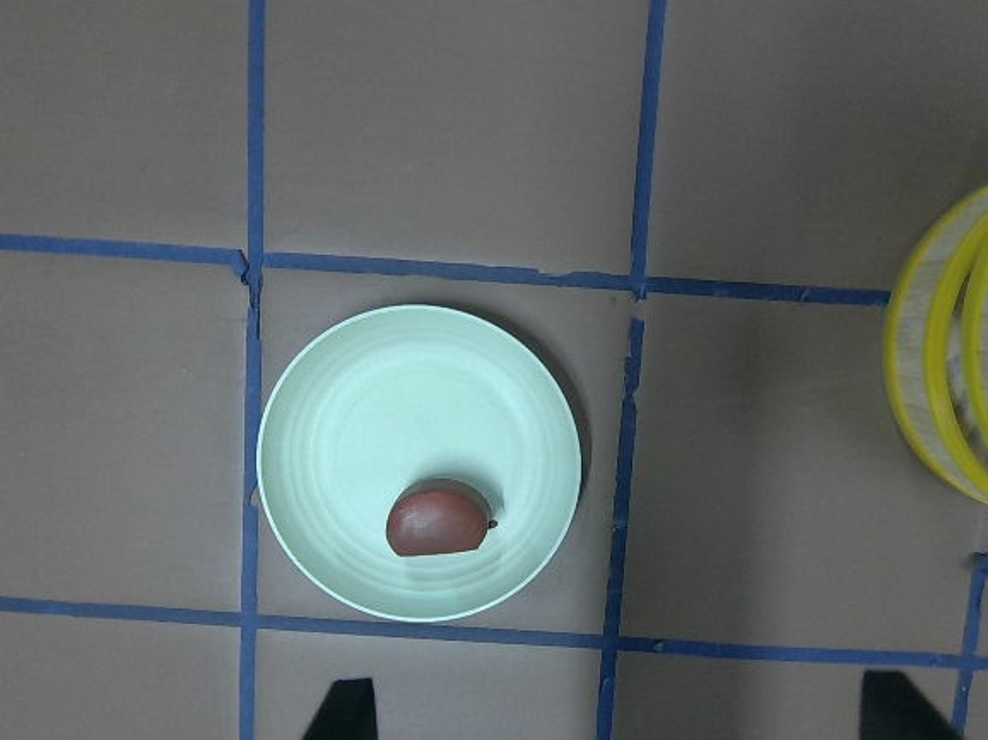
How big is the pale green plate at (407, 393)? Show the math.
Real size ≈ 20.0 cm
Edge pixels: (258, 463), (580, 463)
Size in the image = 580 − 258 = 322 px
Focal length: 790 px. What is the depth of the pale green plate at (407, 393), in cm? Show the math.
Distance from the camera = focal length × real size / size in the image = 790 × 20.0 / 322 = 49.1 cm
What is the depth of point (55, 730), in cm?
54.3
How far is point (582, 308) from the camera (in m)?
0.506
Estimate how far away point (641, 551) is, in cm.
52.7
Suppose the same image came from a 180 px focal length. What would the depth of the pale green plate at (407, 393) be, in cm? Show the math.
Distance from the camera = focal length × real size / size in the image = 180 × 20.0 / 322 = 11.2 cm
